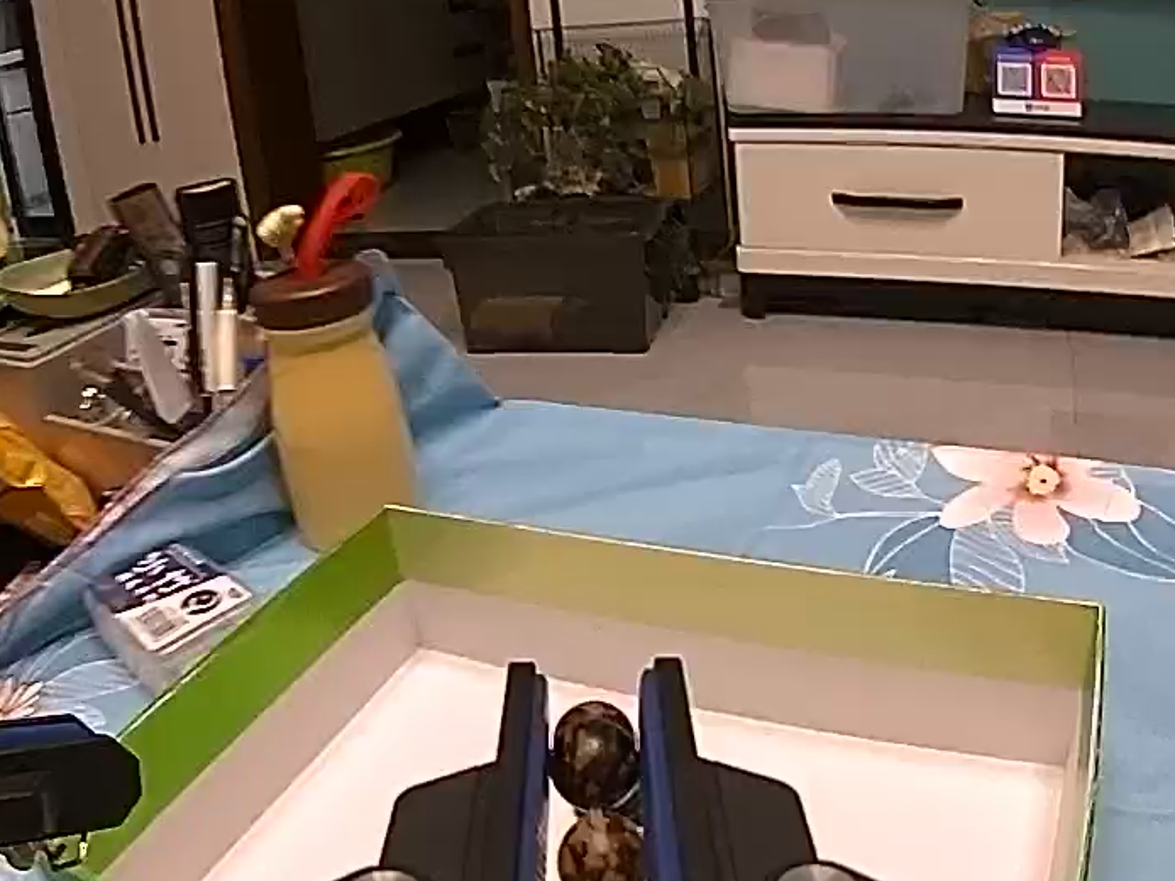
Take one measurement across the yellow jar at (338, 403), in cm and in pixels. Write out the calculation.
Actual size: about 6.6 cm
Endpoints: (271, 420), (396, 390)
Apparent size = sqrt((396 - 271)^2 + (420 - 390)^2) = 129 px
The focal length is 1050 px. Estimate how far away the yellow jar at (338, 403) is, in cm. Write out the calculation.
Depth = focal length * actual size / apparent size = 1050 * 6.6 / 129 = 53.7 cm
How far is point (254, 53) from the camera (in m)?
2.60
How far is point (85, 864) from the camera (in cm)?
27.6
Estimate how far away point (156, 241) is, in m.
0.61
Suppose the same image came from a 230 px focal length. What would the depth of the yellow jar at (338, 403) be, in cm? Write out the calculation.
Depth = focal length * actual size / apparent size = 230 * 6.6 / 129 = 11.8 cm
